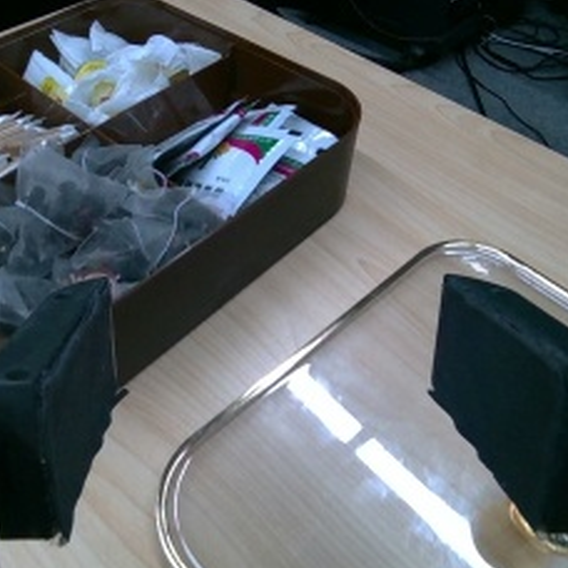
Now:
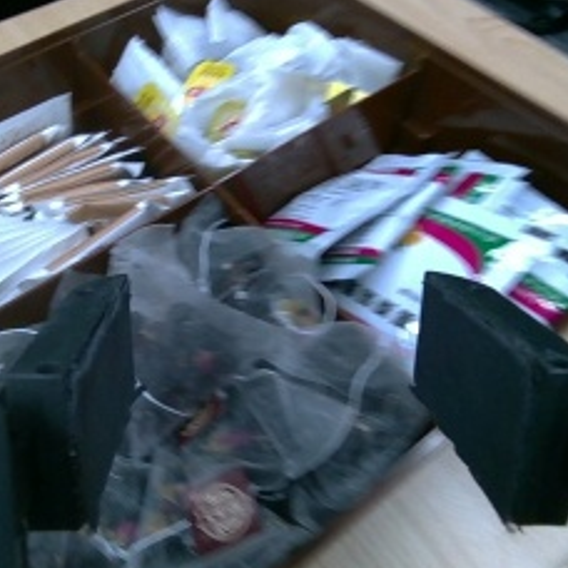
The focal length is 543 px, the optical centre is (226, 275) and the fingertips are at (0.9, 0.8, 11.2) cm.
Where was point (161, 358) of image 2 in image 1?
[54, 211]
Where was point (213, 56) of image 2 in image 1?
[94, 59]
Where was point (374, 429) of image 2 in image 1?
[187, 237]
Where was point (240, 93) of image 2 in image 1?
[110, 76]
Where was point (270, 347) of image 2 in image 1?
[124, 199]
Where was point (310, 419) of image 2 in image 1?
[150, 236]
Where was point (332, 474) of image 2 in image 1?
[162, 260]
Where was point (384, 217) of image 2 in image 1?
[203, 136]
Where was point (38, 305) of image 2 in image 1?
out of view
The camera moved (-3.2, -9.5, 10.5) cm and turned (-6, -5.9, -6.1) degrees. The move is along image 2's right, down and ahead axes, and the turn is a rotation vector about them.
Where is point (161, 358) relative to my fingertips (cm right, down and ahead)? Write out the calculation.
Same point in image 1: (54, 211)
Lens distortion: small
Corrected for the turn = (54, 211) rotated by (6, 5.9, 6.1) degrees = (122, 140)
Disparity in y = 140 − 358 = -218 px
Pixels from centre = 140 − 275 = -135 px
Depth = (focal length × move down − pixels from centre × move ahead) / disparity = (543 × (-9.5) − (-135) × 10.5) / (-218) = (-5158.5 − (-1417.5)) / (-218) = -3741 / (-218) = 17.2 cm
Right of the camera = (x − centre x) × depth / focal length = (161 − 226) × 17.2 / 543 = -2.1 cm
Down from the camera = (y − centre y) × depth / focal length = (358 − 275) × 17.2 / 543 = 2.6 cm
From the fingertips = (right, down, depth) − fingertips = (-2.1, 2.6, 17.2) − (0.9, 0.8, 11.2) = (-3.0, 1.8, 6.0) cm
Is that point where the fingertips would close? no
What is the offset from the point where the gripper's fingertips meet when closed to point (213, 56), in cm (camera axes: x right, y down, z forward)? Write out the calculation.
Same point in image 1: (94, 59)
Lens distortion: small
Corrected for the turn = (94, 59) rotated by (6, 5.9, 6.1) degrees = (174, -16)
Disparity in y = -16 − 56 = -72 px
Pixels from centre = -16 − 275 = -291 px
Depth = (focal length × move down − pixels from centre × move ahead) / disparity = (543 × (-9.5) − (-291) × 10.5) / (-72) = (-5158.5 − (-3055.5)) / (-72) = -2103 / (-72) = 29.2 cm
Right of the camera ≈ -0.8 cm
Down from the camera ≈ -11.9 cm
From the fingertips = (right, down, depth) − fingertips = (-0.8, -11.9, 29.2) − (0.9, 0.8, 11.2) = (-1.7, -12.7, 18.0) cm
Is that point where the fingertips would close? no
